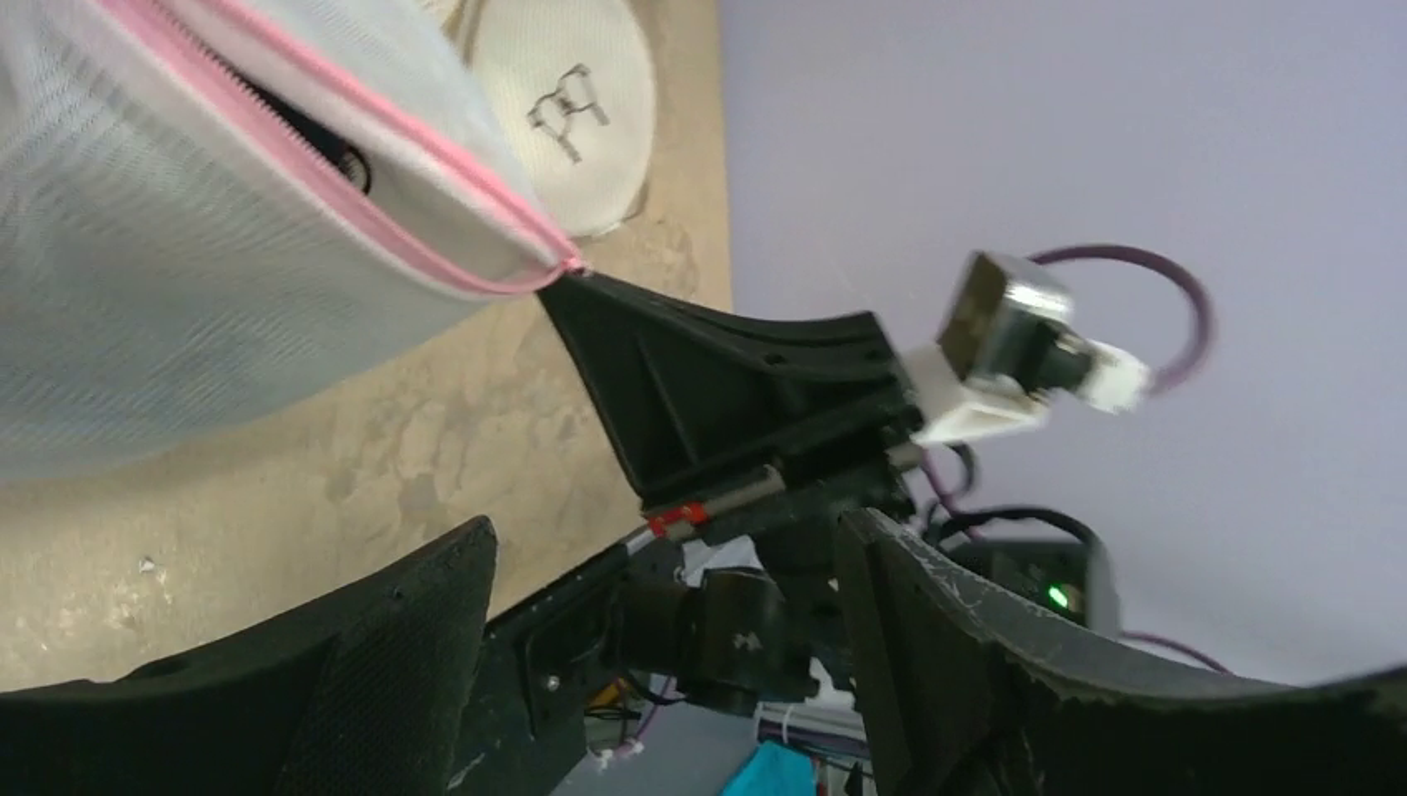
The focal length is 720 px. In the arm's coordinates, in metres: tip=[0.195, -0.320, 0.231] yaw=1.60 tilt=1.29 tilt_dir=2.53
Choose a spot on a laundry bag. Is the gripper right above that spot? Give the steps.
Laundry bag: pixel (271, 211)
Where the gripper would land: (111, 487)
Error right in the image: about -0.046 m (as if seen from straight overhead; perspective puts the point's pixel right of the landing spot)
Error up in the image: about 0.061 m
Image right, in the arm's axes = (cos(yaw), sin(yaw)) = (cos(1.60), sin(1.60)) = (-0.029, 1.000)
Image up, in the arm's axes = (-sin(yaw), cos(yaw)) = (-1.000, -0.029)
Move = error right * image right + error up * image up = -0.046 * (-0.029, 1.000) + 0.061 * (-1.000, -0.029) = (-0.060, -0.048) m
New position = tip + move = (0.195, -0.320) + (-0.060, -0.048) = (0.135, -0.368) m
Length of the move = sqrt((-0.060)^2 + (-0.048)^2) = 0.077 m
Lined up (within 0.02 m)? 0.077 >= 0.02, so no
